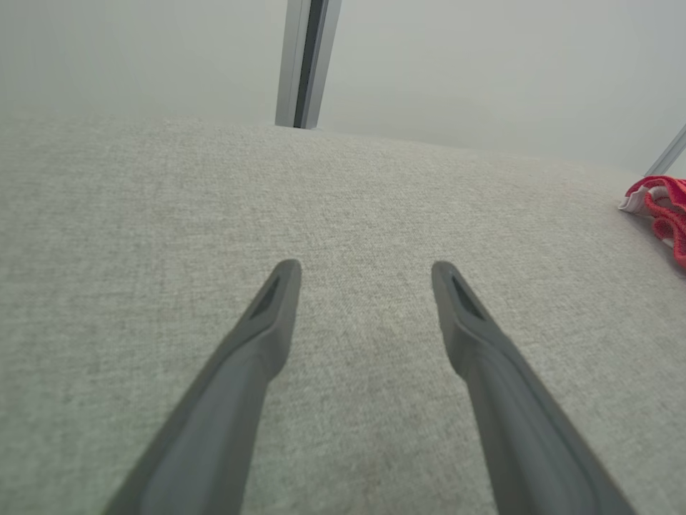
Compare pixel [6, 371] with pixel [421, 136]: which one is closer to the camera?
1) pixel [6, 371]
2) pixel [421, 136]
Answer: 1) pixel [6, 371]
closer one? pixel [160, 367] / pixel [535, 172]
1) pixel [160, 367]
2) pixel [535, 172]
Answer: 1) pixel [160, 367]
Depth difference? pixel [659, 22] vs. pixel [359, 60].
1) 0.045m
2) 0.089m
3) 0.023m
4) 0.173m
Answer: 2) 0.089m
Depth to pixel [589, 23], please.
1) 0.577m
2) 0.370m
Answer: 1) 0.577m
